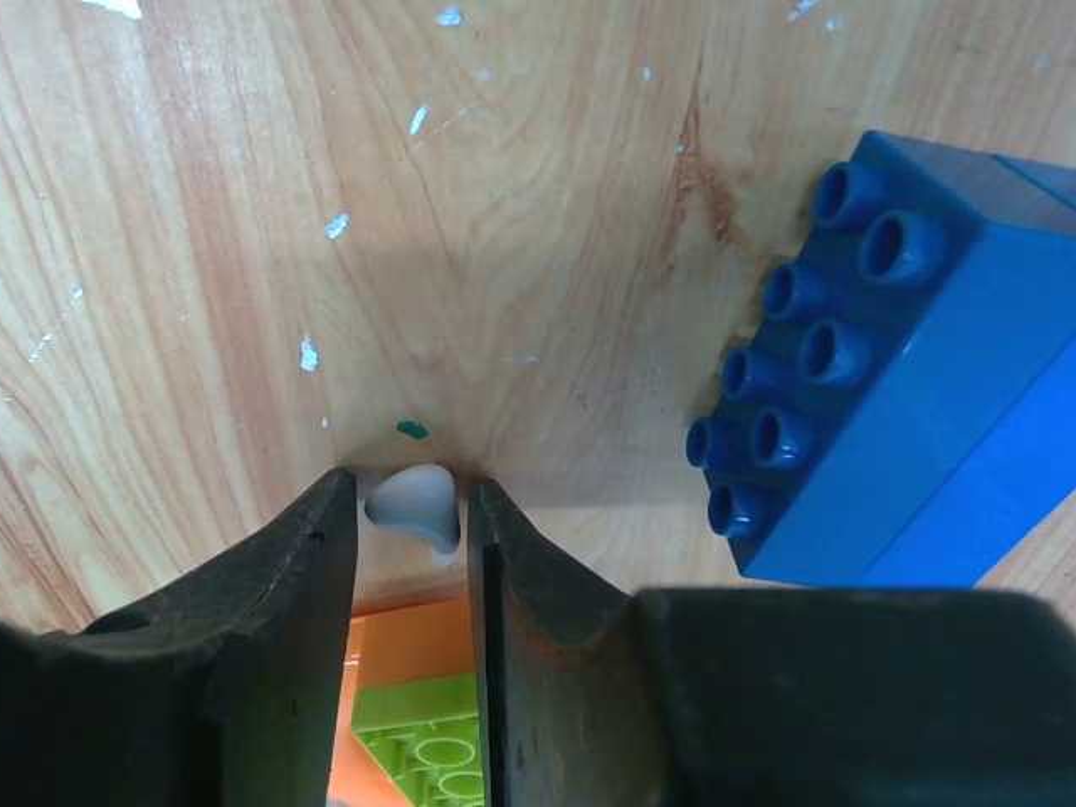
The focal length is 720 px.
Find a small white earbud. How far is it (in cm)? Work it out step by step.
Pixel: (409, 498)
Edges: (385, 481), (459, 527)
Span in pixels = sqrt((459 - 385)**2 + (527 - 481)**2) = 87 px
Physical span ~ 1.7 cm
Distance = focal length * physical span / span in pixels = 720 * 1.7 / 87 = 14.1 cm
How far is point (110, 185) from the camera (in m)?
0.11
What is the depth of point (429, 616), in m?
0.17
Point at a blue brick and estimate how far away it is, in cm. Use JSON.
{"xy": [910, 353], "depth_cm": 8.9}
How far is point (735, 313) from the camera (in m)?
0.12
